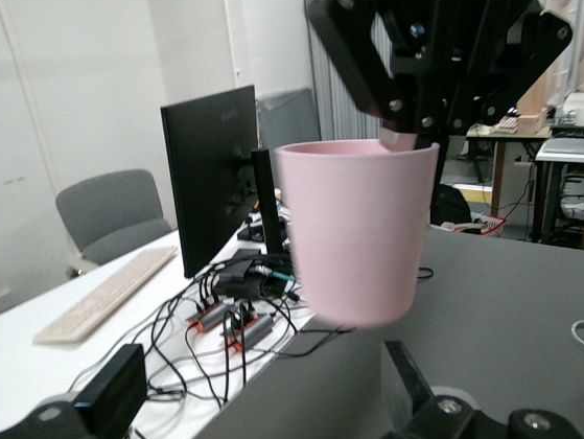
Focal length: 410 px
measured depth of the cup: 20.7 cm
